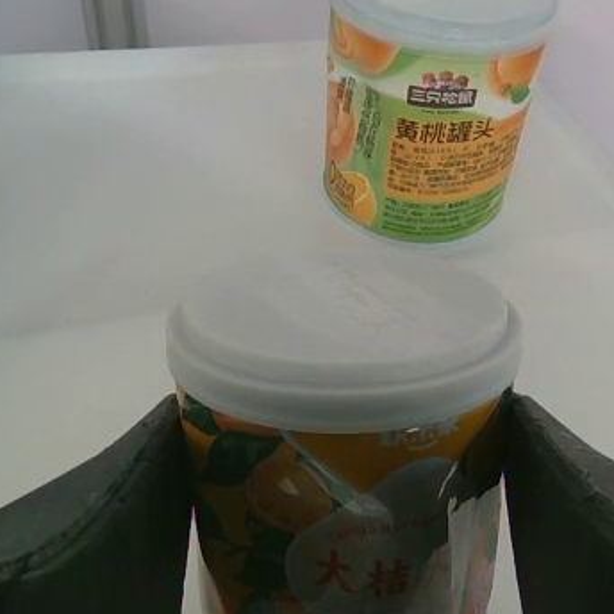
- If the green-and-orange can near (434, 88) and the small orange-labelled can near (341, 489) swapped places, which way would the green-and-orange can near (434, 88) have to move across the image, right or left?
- left
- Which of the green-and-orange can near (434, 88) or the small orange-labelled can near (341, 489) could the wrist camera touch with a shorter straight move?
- the small orange-labelled can
